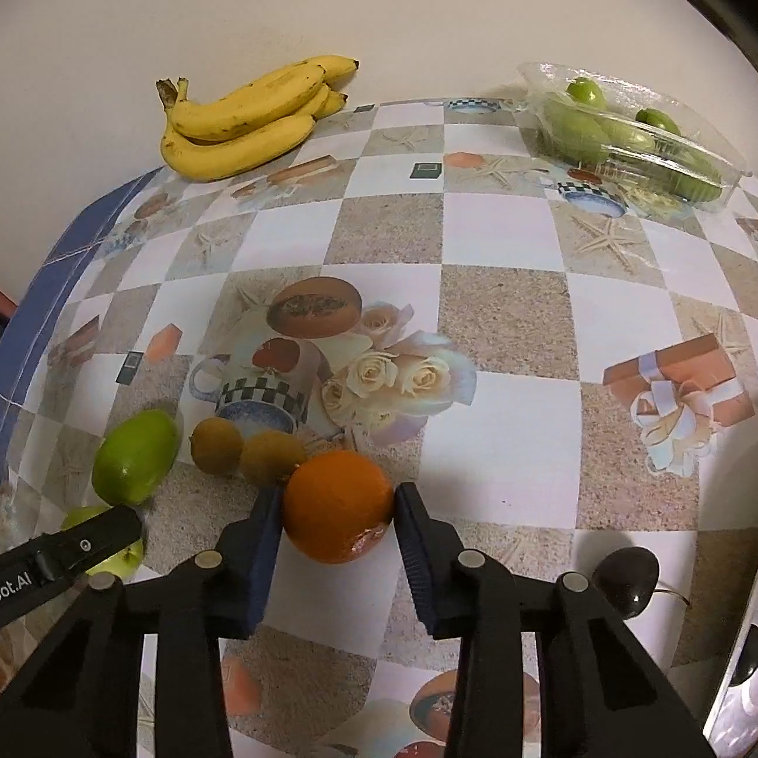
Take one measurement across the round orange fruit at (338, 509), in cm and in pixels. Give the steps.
Physical span ≈ 3.9 cm
Edges: (338, 449), (338, 564)
Span in pixels = 564 - 449 = 115 px
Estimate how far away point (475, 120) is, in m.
0.223
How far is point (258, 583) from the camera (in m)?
0.077
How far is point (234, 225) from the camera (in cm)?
24.0
